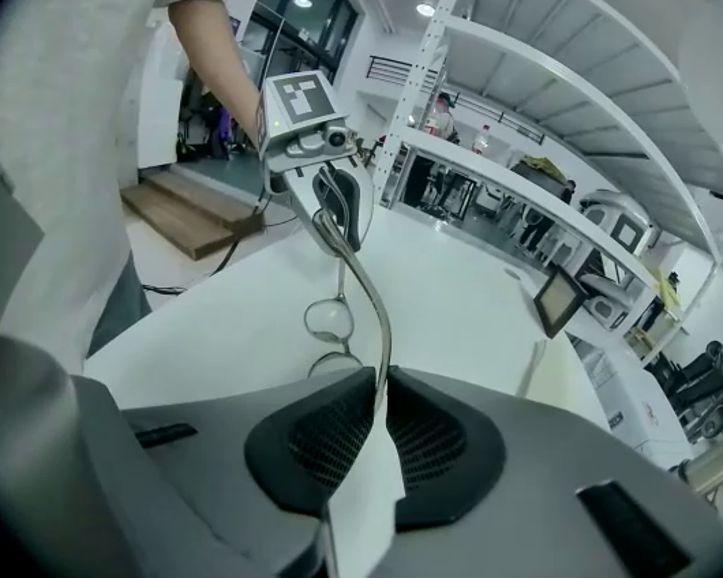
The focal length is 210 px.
Pixel (498, 322) appears at a camera distance of 305 millimeters.
Along the camera's viewing axis, pixel (257, 117) is 174 millimeters out.
Of pixel (403, 306) and the lenses near (328, 318), the more remote from the camera is pixel (403, 306).
Of pixel (348, 295) and pixel (214, 364), the one nearer the lens is pixel (214, 364).
Of pixel (307, 221) and pixel (525, 349), the camera is farther from pixel (525, 349).
